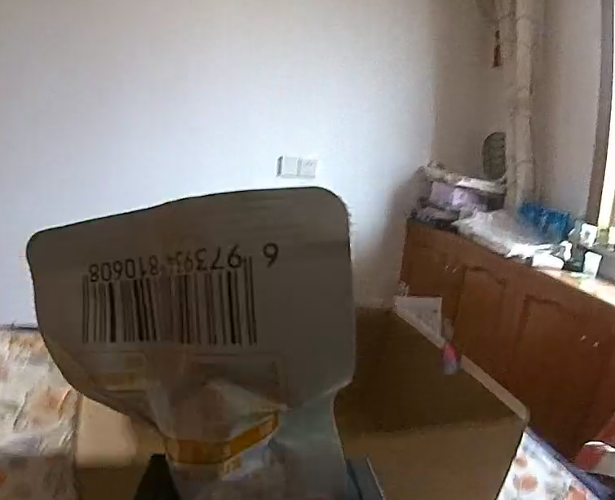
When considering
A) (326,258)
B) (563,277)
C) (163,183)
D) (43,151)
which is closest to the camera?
(326,258)

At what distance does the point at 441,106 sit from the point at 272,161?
2.916ft

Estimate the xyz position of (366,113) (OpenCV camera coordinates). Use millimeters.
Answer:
(268, -614, 2188)

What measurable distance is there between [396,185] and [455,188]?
0.30m

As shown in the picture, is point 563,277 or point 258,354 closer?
point 258,354

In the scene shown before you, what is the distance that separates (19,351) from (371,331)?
0.93 metres

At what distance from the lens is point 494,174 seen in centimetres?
235.2

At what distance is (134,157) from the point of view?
1866 millimetres

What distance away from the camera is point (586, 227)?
1775 millimetres

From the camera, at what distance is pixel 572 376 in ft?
4.71

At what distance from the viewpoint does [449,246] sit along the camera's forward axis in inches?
82.63

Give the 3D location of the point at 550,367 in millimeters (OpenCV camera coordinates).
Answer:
(833, 363, 1533)

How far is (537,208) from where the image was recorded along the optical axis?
1975mm

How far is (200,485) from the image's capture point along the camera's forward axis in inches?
3.45

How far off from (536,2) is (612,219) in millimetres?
1013

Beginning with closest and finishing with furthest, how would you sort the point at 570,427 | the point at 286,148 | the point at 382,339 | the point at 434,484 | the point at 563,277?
1. the point at 434,484
2. the point at 382,339
3. the point at 570,427
4. the point at 563,277
5. the point at 286,148

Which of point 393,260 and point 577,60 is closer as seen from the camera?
point 577,60

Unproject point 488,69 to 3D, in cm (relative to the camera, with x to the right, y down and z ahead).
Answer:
(93.4, -95.5, 236.3)

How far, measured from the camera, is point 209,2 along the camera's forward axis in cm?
182.5

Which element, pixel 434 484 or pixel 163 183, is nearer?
pixel 434 484

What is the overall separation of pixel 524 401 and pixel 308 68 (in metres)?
1.56

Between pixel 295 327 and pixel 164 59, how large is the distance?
197.3 cm

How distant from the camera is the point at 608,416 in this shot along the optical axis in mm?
1285
